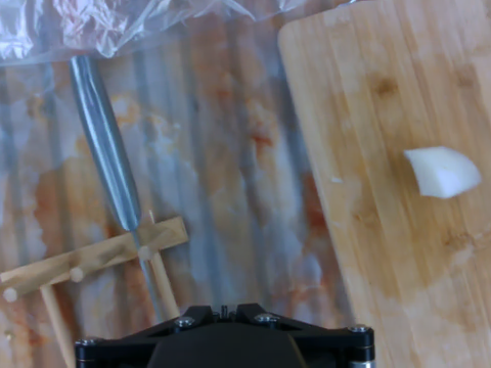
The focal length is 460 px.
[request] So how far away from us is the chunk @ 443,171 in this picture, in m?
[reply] 0.314m.
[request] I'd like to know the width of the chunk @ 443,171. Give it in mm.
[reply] 39mm.
